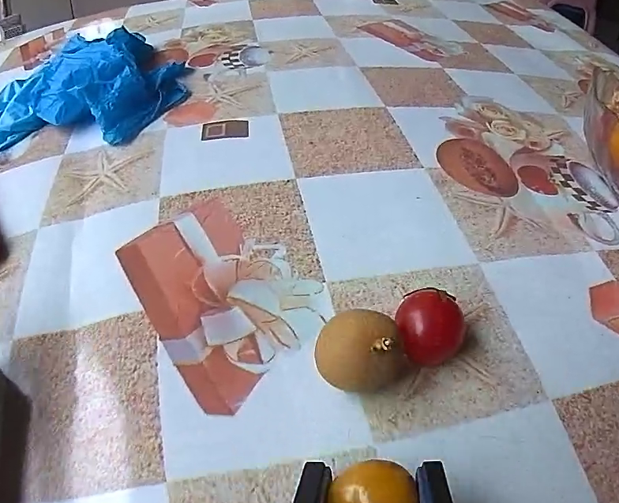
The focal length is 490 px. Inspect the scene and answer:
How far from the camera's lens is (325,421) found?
142mm

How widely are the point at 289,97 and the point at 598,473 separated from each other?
25.6 centimetres

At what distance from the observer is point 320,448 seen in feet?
0.443

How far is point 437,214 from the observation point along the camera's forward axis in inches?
8.35

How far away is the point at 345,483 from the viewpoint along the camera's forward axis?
10.1cm

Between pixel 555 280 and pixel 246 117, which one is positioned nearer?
pixel 555 280

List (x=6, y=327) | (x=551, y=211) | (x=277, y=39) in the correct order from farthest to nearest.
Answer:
1. (x=277, y=39)
2. (x=551, y=211)
3. (x=6, y=327)

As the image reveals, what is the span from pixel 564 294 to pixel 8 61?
50.9 cm

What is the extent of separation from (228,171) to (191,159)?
2.4 centimetres

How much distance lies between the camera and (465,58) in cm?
35.9

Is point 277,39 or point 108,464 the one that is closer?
point 108,464

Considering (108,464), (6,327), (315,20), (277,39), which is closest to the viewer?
(108,464)

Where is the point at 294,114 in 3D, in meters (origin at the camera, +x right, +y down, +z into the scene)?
(-0.010, -0.080, 0.274)

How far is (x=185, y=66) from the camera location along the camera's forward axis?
332 mm

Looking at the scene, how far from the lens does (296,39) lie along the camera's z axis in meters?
0.368

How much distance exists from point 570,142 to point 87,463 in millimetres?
306

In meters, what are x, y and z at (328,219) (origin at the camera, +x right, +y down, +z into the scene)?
(0.008, -0.013, 0.208)

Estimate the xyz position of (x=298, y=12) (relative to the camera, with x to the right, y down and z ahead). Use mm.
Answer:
(-17, -230, 427)

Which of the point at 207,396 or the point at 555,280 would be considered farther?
the point at 555,280

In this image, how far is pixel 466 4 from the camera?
19.15 inches

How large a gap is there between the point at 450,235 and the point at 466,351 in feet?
0.198

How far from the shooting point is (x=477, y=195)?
0.735 ft

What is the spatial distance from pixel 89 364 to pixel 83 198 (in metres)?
0.101
